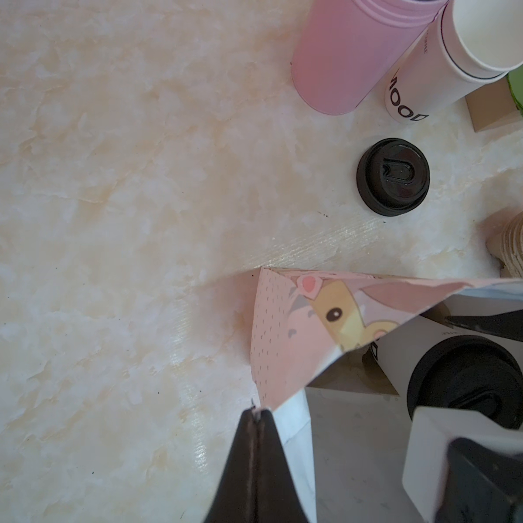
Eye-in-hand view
**Question:** is the black lid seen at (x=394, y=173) on the right or left of the robot hand in this shot?
A. right B. left
**Answer:** A

**Question:** Are the fingertips left or right of the white cup from this viewpoint?
A. left B. right
**Answer:** A

**Question:** Determine whether a 60cm forward translation of the gripper moves the fingertips beyond the point level with the white cup.
A. Yes B. No
**Answer:** A

**Question:** Which vertical direction in the image should the gripper move in to avoid contact with the black lid?
A. up B. down
**Answer:** B

